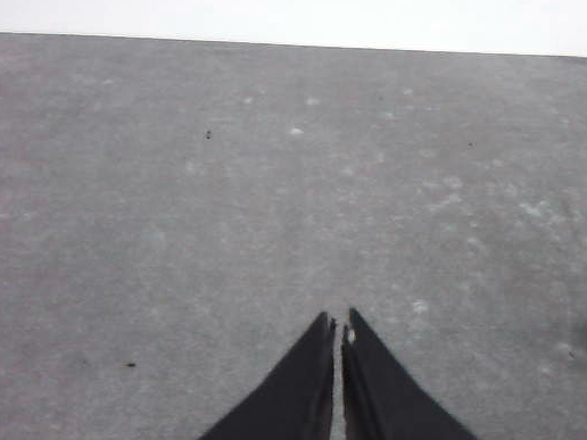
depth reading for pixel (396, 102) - 54.0 cm.
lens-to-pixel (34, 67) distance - 58.1 cm.
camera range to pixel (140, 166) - 41.2 cm.
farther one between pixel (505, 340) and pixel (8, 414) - Pixel (505, 340).
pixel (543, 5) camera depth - 64.5 cm.
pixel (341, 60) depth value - 64.8 cm.
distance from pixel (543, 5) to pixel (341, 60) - 27.5 cm.
